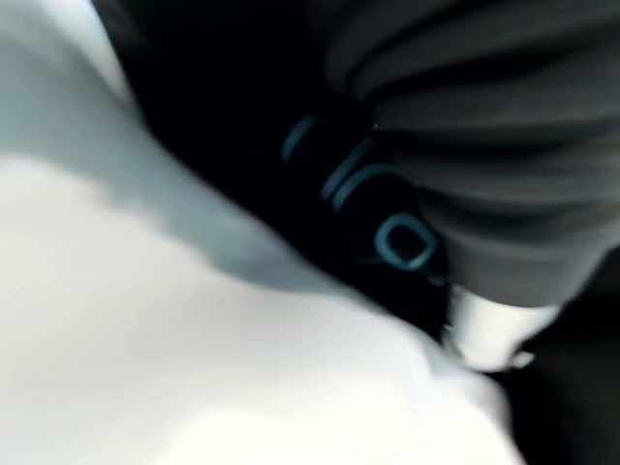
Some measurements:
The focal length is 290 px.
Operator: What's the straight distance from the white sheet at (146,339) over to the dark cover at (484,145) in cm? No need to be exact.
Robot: 7
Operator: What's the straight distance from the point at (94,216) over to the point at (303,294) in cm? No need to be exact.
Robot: 5
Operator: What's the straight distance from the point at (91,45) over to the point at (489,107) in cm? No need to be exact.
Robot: 10
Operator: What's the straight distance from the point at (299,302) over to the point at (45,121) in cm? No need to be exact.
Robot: 7
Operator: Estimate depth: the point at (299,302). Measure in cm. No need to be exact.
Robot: 7
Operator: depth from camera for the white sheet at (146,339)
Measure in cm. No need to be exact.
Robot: 6
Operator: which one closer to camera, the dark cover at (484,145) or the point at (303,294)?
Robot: dark cover at (484,145)
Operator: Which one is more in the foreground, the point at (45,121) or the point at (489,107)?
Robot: point at (489,107)
